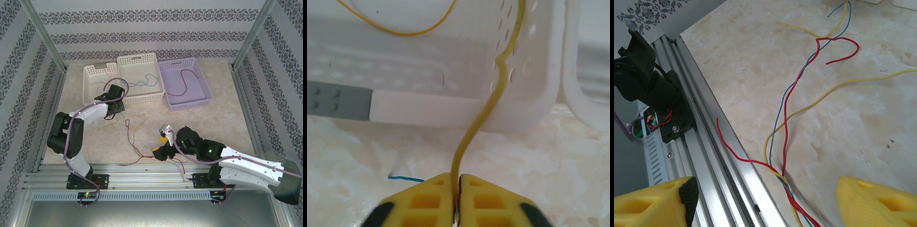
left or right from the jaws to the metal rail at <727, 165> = left
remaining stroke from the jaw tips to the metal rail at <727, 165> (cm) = 15.9
